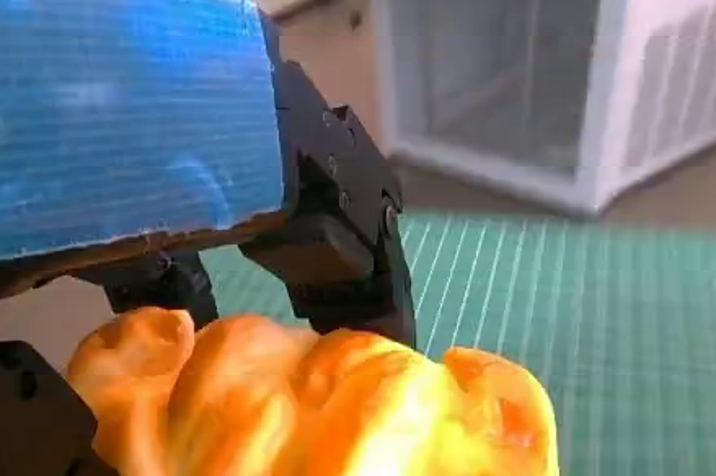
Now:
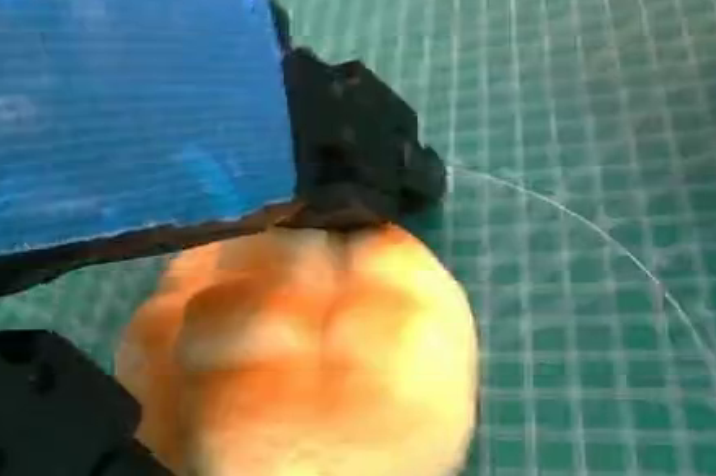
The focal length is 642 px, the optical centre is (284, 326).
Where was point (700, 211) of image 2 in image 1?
out of view
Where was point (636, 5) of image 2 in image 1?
out of view
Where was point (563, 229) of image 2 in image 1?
out of view
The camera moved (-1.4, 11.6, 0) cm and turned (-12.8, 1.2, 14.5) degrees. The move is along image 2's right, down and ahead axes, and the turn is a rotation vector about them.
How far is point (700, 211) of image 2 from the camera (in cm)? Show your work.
Match in image 1: out of view, so can't triangulate
Estimated depth ≈ 15.5 cm
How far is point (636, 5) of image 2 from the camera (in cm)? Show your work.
Match in image 1: out of view, so can't triangulate
Estimated depth ≈ 20.3 cm
